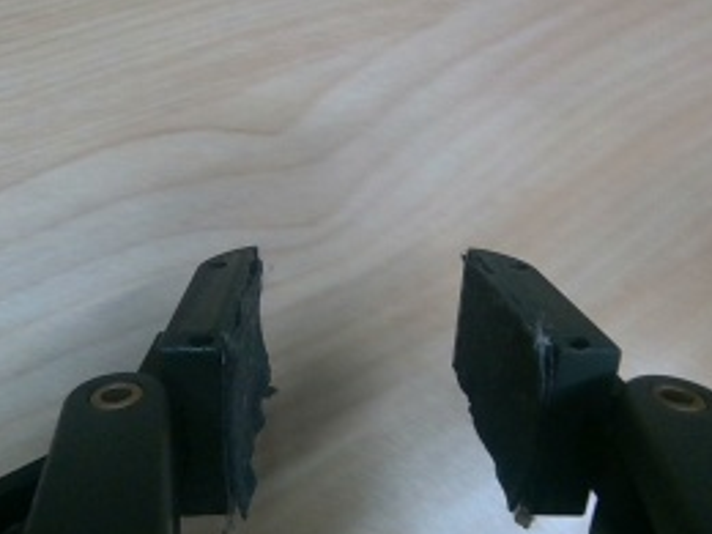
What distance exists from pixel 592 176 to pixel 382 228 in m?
0.060

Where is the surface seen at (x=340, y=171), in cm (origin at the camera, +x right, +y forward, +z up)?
(-0.4, 14.5, 2.3)

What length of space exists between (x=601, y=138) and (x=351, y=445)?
10.5 centimetres

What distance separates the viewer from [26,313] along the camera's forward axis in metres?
0.118

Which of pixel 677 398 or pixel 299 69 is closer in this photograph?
pixel 677 398

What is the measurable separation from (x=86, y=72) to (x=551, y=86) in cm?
12.1

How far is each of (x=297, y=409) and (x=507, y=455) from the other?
0.052m

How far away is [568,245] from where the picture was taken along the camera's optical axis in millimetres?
151

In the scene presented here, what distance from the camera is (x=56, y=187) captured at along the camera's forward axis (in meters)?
0.129

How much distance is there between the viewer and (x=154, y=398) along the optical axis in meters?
0.069

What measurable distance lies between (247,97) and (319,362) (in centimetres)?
6.8

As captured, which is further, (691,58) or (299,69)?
(691,58)

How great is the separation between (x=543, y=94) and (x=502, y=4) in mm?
31

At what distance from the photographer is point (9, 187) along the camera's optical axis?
0.126 meters

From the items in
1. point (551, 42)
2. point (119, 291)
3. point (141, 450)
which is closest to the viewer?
point (141, 450)

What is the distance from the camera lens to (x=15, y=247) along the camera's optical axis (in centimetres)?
12.2

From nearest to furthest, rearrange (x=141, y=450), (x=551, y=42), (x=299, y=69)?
(x=141, y=450), (x=299, y=69), (x=551, y=42)

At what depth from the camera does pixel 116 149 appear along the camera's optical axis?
13.5cm

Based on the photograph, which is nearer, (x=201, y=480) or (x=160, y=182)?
(x=201, y=480)

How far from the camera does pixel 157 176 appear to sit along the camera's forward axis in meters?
0.135

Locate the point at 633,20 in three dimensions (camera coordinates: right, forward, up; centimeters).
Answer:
(8.1, 18.2, 7.2)

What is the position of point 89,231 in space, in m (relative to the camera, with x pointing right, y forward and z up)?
(-0.059, 0.127, 0.008)

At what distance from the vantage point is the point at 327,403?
125 millimetres
